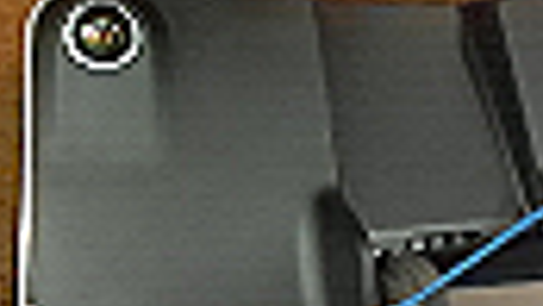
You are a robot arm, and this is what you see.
Measure the straight-line distance from the surface at column 271, row 215 to the surface at column 514, row 115. Use a full sentence.
=> Measured in 3D, the distance from the surface at column 271, row 215 to the surface at column 514, row 115 is 0.255m.
Q: distance between the surface at column 446, row 84 and the surface at column 502, row 28? Use a full sentence.
=> The Euclidean distance from the surface at column 446, row 84 to the surface at column 502, row 28 measures 0.076m.
What's the distance to the surface at column 446, row 84 from the camera position? Use a full sentence.
=> The surface at column 446, row 84 sits 0.533m from the camera.
Could you check which is nearer to the camera, the surface at column 271, row 215 or the surface at column 502, row 28? Use a full sentence.
=> Comparing the surface at column 271, row 215 and the surface at column 502, row 28, the smaller distance from the camera belongs to the surface at column 271, row 215.
